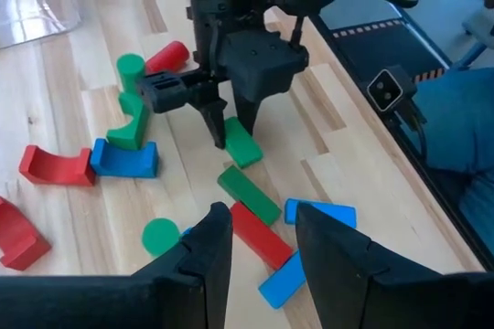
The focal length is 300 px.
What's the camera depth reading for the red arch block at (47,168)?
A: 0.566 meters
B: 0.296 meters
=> B
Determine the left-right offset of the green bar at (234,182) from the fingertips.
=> left 0.013 meters
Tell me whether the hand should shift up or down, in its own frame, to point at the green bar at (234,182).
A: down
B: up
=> A
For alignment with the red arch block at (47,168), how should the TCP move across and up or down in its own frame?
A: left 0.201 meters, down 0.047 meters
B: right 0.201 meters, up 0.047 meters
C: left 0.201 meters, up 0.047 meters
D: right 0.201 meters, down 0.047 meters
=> A
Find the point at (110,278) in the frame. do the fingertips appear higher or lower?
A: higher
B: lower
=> A
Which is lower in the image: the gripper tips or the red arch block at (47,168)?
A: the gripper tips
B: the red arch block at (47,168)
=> A
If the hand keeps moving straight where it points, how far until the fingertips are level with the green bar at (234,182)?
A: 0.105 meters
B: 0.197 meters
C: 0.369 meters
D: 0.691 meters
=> B
